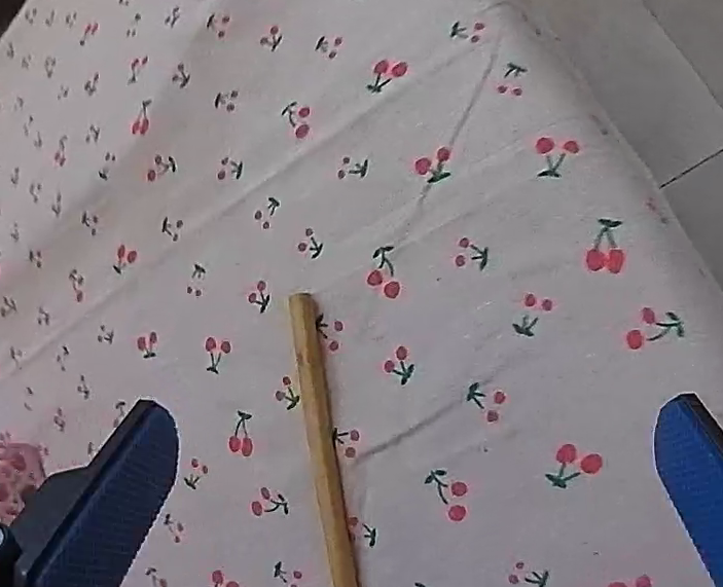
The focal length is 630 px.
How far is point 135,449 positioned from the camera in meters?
0.10

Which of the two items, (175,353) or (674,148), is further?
(674,148)

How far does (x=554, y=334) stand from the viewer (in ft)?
0.61

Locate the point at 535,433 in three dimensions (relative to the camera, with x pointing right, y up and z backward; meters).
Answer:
(0.052, -0.043, -0.186)

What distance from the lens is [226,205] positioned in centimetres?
26.0

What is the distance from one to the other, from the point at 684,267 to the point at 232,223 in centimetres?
17.3

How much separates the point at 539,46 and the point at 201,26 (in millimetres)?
160

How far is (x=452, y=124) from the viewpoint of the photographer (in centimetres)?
21.4

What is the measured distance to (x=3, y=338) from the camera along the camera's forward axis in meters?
0.34

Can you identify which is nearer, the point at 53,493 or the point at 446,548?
the point at 53,493

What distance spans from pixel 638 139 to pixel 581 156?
28.1 centimetres

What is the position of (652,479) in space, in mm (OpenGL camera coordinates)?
(83, -56, -166)

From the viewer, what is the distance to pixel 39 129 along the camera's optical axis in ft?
1.13

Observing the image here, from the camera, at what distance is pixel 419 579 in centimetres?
19.9

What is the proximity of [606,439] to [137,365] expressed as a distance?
203 millimetres

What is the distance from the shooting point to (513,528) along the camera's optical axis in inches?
7.30

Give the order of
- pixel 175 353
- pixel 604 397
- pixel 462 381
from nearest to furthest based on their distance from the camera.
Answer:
pixel 604 397 → pixel 462 381 → pixel 175 353

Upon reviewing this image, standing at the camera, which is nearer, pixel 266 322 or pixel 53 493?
pixel 53 493

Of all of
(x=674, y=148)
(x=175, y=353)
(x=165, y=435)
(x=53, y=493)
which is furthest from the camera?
(x=674, y=148)

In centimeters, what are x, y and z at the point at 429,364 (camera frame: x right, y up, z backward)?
(2.2, -2.3, -20.7)

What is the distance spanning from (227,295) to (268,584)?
0.12 meters

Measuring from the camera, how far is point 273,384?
23.8 cm

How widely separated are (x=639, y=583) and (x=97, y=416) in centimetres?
24.8
